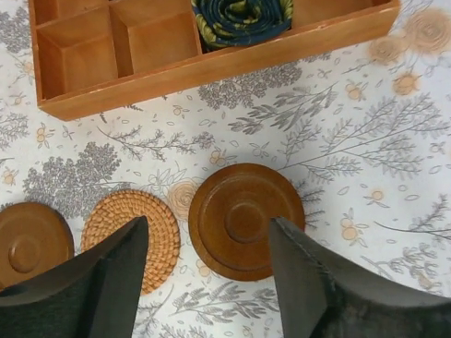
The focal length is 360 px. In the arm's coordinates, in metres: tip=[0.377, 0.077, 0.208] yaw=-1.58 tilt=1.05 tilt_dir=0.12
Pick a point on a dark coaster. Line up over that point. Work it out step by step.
Dark coaster: pixel (234, 206)
Spot straight below the gripper: (256, 233)
Error right in the image ≈ -0.020 m
Error up in the image ≈ 0.026 m
Image right, in the arm's axes = (cos(yaw), sin(yaw)) = (cos(-1.58), sin(-1.58)) = (-0.009, -1.000)
Image up, in the arm's axes = (-sin(yaw), cos(yaw)) = (1.000, -0.009)
Move = error right · image right + error up · image up = -0.020 · (-0.009, -1.000) + 0.026 · (1.000, -0.009) = (0.026, 0.020) m
New position = tip + move = (0.377, 0.077) + (0.026, 0.020) = (0.403, 0.097) m
Length of the move = √(0.026² + 0.020²) = 0.033 m
Lined up to begin with (within 0.02 m)? 0.033 ≥ 0.02, so no
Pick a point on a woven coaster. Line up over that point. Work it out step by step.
Woven coaster: pixel (121, 206)
Spot straight below the gripper: (256, 233)
Error right in the image ≈ -0.137 m
Error up in the image ≈ 0.028 m
Image right, in the arm's axes = (cos(yaw), sin(yaw)) = (cos(-1.58), sin(-1.58)) = (-0.009, -1.000)
Image up, in the arm's axes = (-sin(yaw), cos(yaw)) = (1.000, -0.009)
Move = error right · image right + error up · image up = -0.137 · (-0.009, -1.000) + 0.028 · (1.000, -0.009) = (0.029, 0.137) m
New position = tip + move = (0.377, 0.077) + (0.029, 0.137) = (0.406, 0.214) m
Length of the move = √(0.029² + 0.137²) = 0.140 m
Lined up to begin with (within 0.02 m)? 0.140 ≥ 0.02, so no
